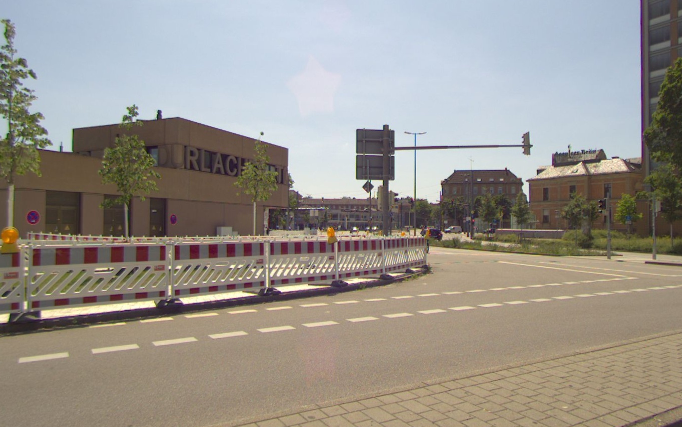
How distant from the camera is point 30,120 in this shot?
428 inches

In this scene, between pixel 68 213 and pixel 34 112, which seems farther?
pixel 68 213

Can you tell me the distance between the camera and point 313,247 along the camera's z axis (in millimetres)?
11412

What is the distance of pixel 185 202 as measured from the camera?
97.2 ft

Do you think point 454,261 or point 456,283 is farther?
point 454,261

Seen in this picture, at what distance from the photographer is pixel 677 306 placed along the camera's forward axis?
8.33m

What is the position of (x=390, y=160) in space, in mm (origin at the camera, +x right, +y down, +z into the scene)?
(2400, -2472, 24109)

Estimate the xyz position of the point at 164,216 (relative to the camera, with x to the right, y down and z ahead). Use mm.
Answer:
(-10085, 176, 28145)

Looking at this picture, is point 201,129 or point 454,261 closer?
point 454,261

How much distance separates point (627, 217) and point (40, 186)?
53.1 m

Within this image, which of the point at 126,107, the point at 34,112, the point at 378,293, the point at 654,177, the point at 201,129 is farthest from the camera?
the point at 654,177

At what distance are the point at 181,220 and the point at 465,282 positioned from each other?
21.1 metres

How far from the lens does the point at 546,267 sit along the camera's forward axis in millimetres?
16502

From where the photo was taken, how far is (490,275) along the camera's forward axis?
13.8 meters

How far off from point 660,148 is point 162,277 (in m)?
48.0

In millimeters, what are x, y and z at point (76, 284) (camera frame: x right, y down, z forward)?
(-6798, 1745, 12635)

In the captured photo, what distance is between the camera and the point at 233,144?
1338 inches

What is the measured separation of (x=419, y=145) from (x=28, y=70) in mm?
17036

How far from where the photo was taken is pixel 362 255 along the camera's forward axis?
18.1 meters

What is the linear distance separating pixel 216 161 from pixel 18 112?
2113 cm

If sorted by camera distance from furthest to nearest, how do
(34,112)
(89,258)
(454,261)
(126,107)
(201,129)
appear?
(201,129), (454,261), (126,107), (34,112), (89,258)

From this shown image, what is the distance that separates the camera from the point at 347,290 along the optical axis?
10.9m

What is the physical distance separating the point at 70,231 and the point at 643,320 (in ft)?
66.3
